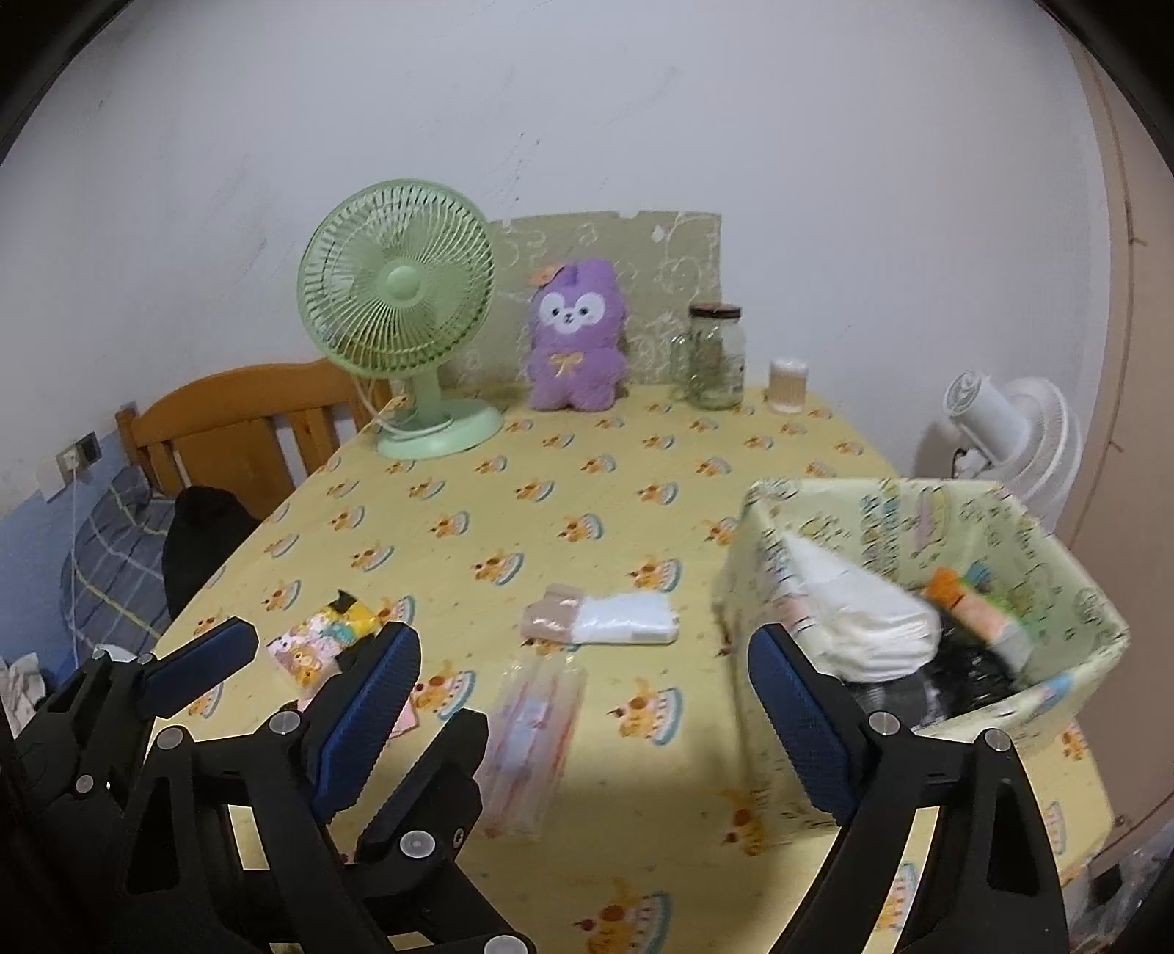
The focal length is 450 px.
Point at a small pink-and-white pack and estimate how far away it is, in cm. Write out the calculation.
Pixel: (602, 624)
Edges: (523, 613), (678, 622)
Size in pixels = sqrt((678 - 523)^2 + (622 - 613)^2) = 155 px
Actual size ≈ 9.5 cm
Depth = focal length * actual size / size in pixels = 450 * 9.5 / 155 = 27.6 cm
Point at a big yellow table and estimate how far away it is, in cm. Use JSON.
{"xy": [514, 506], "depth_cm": 41.3}
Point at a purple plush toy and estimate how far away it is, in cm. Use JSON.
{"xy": [577, 337], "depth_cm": 57.5}
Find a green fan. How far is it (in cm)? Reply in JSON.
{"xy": [400, 293], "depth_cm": 38.2}
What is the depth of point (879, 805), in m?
0.047
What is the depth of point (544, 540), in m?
0.364
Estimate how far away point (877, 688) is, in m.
0.160
